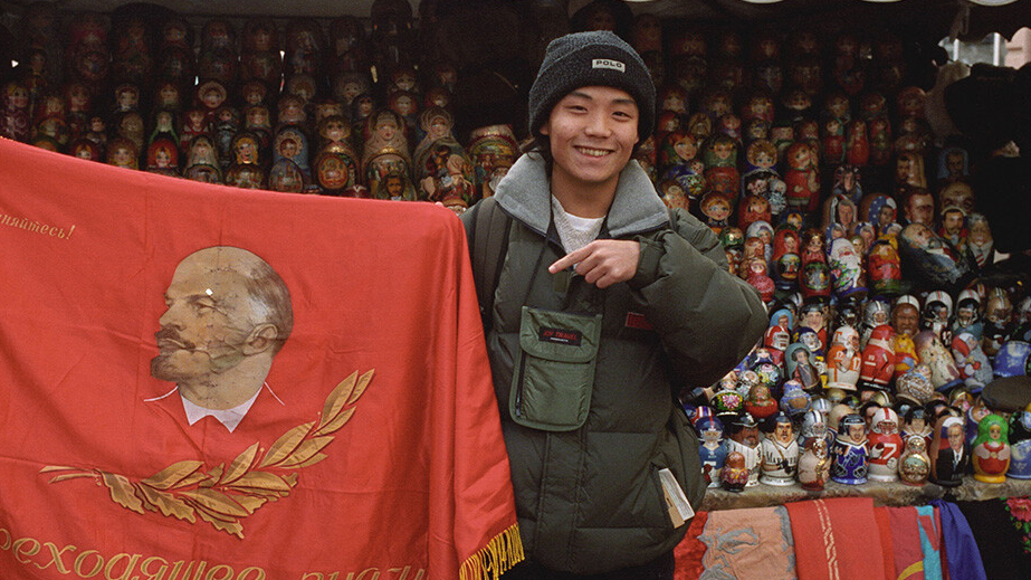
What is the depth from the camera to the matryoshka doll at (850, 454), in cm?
346.3
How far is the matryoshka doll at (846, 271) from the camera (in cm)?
392.8
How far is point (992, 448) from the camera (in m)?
3.498
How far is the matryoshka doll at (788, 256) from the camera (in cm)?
396.3
